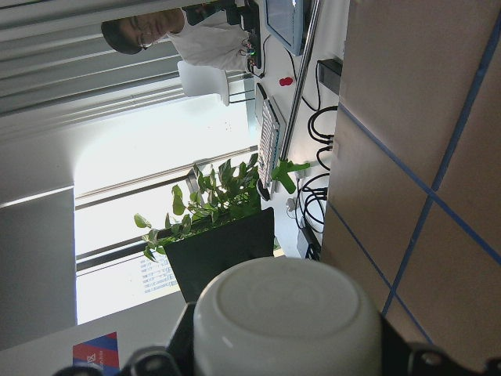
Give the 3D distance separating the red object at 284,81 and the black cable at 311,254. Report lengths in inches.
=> approx. 21.6 inches
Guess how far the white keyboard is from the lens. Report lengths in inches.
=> approx. 47.2 inches
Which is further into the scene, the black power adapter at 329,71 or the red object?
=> the red object
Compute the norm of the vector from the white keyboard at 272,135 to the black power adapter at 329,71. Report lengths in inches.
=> approx. 19.3 inches
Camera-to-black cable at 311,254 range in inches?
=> approx. 46.5 inches
